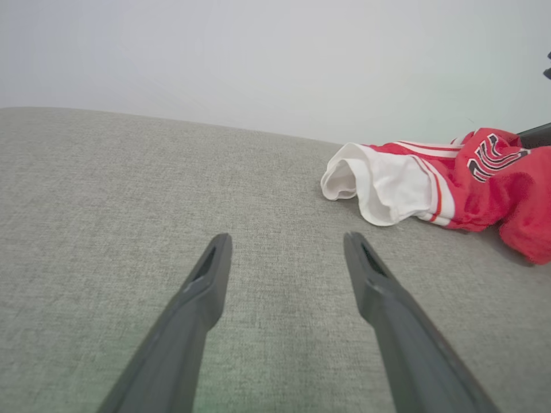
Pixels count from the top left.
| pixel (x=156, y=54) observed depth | 404 mm |
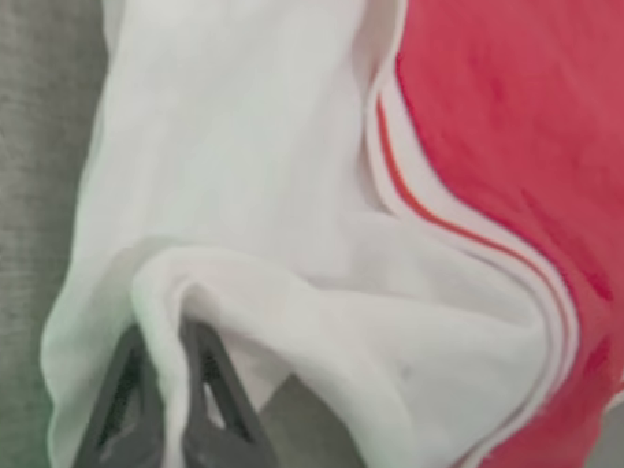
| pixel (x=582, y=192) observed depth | 225 mm |
